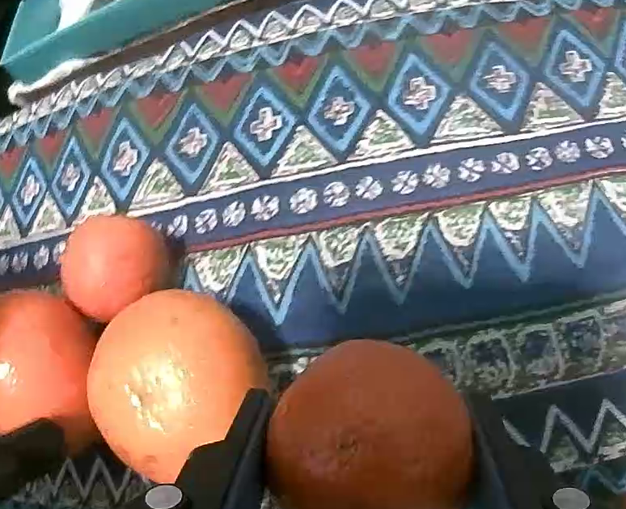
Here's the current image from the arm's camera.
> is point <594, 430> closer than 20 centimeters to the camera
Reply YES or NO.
YES
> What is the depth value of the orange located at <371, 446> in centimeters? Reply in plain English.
By my estimate, the orange located at <371, 446> is 8.8 centimeters from the camera.
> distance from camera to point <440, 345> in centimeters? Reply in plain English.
Seen from the camera, point <440, 345> lies at a depth of 17.1 centimeters.
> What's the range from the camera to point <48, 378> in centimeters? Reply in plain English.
The camera sees point <48, 378> at a depth of 15.0 centimeters.
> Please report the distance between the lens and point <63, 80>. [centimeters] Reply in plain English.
Looking through the camera, point <63, 80> is about 39.4 centimeters away.
